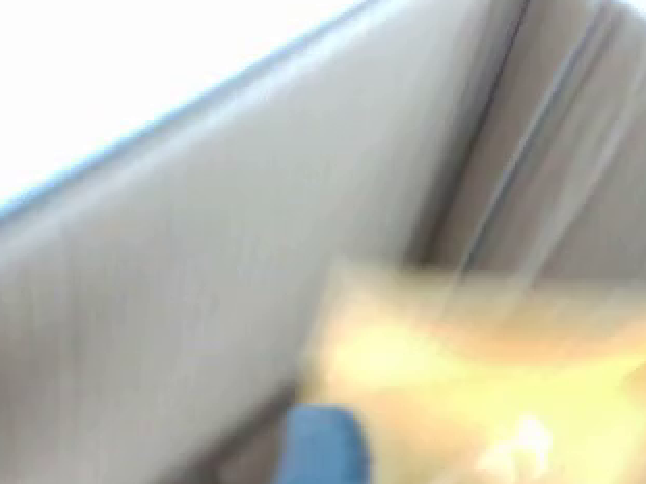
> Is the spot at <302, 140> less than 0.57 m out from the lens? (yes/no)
Yes.
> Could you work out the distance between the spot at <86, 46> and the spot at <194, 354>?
0.119 m.
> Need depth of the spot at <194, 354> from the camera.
0.326 m.
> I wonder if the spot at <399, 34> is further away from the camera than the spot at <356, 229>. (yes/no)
No.
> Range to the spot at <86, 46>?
0.227 m.
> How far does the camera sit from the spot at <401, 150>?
0.338 m.
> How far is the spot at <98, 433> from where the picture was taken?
0.313 m.
